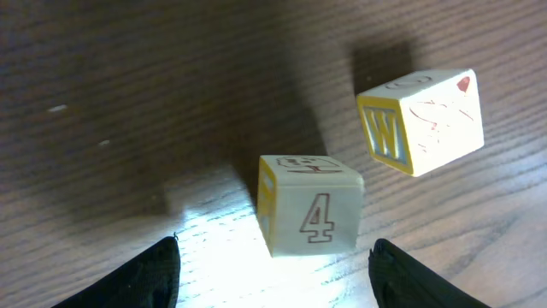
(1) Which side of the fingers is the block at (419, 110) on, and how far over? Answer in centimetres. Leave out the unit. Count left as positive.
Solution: -4.8
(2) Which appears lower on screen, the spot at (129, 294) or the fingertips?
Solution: the spot at (129, 294)
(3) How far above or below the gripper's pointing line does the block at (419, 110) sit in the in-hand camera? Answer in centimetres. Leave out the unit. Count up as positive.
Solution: +4.5
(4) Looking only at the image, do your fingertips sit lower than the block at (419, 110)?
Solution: yes
